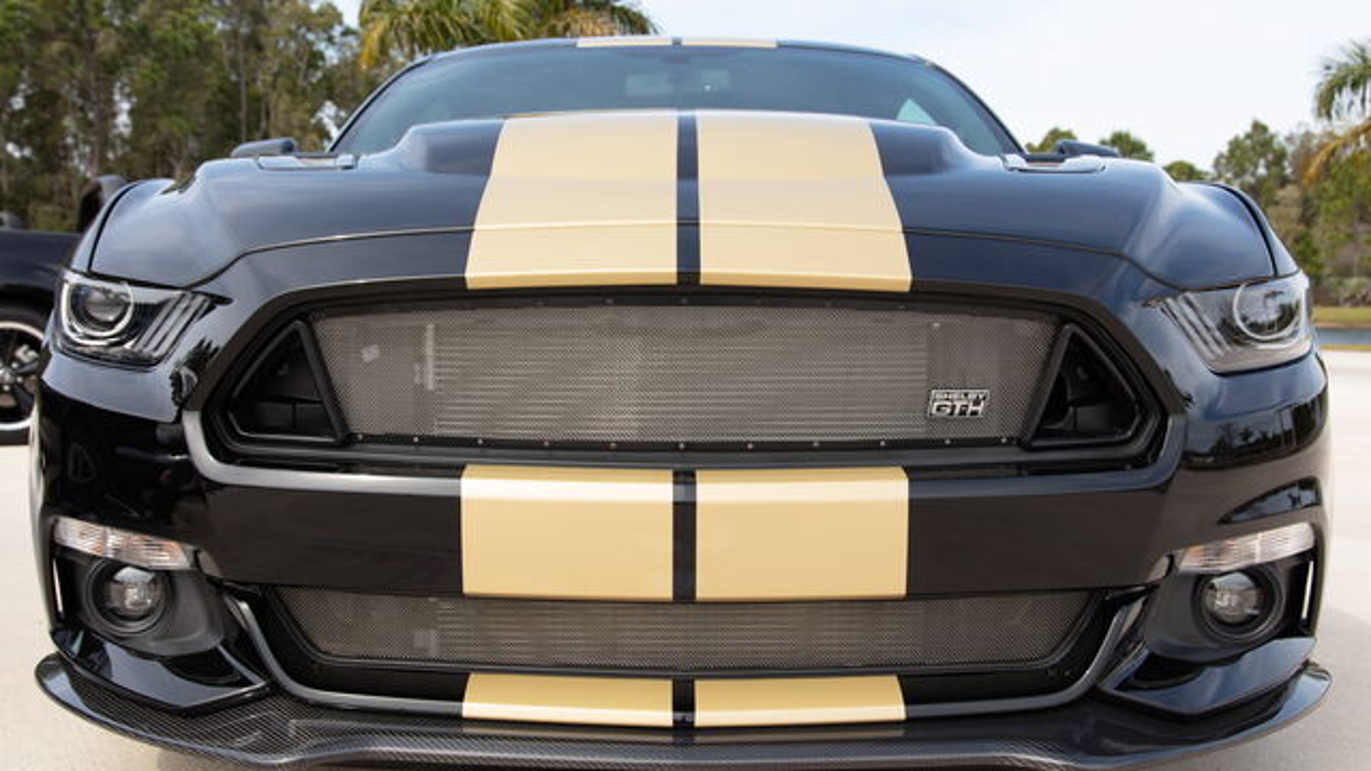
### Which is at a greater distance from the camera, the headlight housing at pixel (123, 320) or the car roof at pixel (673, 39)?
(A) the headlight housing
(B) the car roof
(B)

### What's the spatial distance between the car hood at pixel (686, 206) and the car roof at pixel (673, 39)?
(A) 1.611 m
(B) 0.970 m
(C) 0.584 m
(A)

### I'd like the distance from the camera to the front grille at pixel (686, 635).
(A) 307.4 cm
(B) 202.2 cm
(B)

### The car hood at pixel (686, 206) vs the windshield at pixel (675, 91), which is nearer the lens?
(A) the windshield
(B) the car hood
(B)

